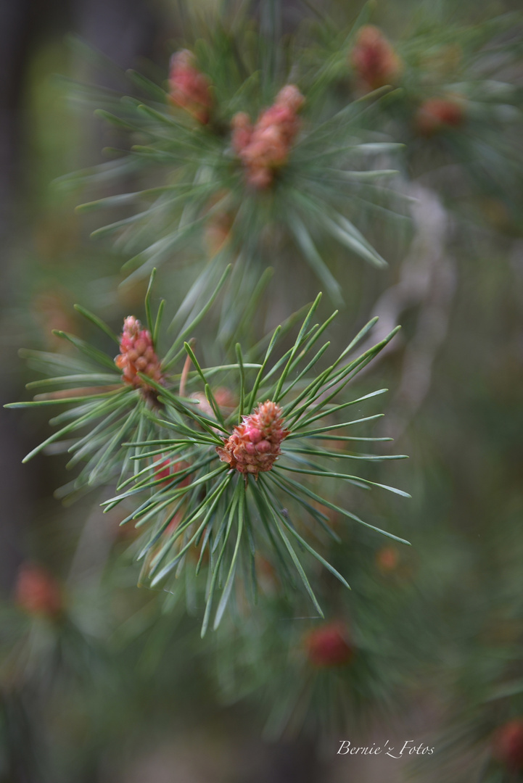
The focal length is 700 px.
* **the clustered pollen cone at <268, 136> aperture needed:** 0.017 meters.
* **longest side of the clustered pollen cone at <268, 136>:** 0.028 meters.
